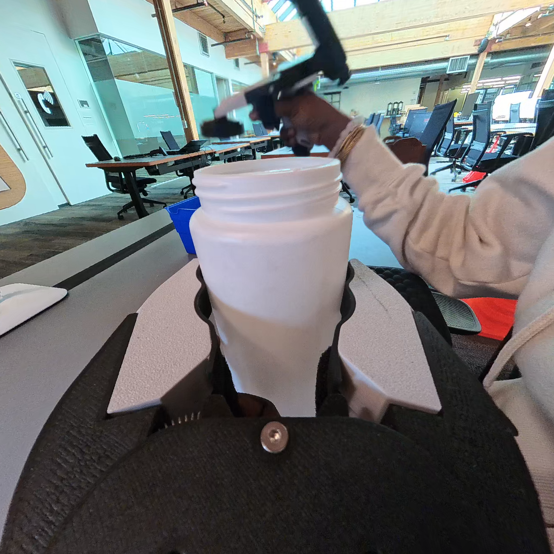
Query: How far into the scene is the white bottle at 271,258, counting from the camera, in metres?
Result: 0.079
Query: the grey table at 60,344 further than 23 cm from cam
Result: Yes.
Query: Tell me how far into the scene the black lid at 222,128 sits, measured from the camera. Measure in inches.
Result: 13.0
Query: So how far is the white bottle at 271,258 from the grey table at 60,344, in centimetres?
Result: 36.4
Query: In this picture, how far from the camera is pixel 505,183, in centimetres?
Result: 26.3
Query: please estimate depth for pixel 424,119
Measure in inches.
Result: 186.8
